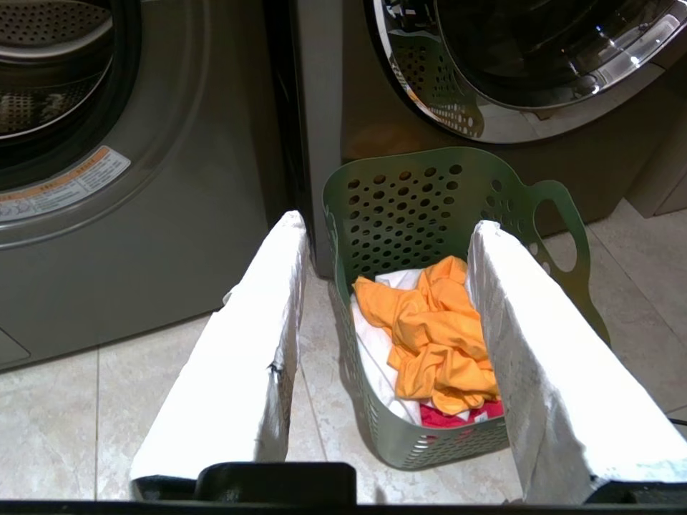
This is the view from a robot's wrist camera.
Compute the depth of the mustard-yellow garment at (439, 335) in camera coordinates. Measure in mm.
627 millimeters
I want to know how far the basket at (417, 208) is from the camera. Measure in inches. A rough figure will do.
29 inches
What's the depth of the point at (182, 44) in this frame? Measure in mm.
475 millimeters
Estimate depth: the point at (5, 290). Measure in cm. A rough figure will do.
63 centimeters
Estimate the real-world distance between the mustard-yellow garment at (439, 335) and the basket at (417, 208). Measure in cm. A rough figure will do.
22 centimeters
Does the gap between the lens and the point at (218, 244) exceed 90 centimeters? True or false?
False
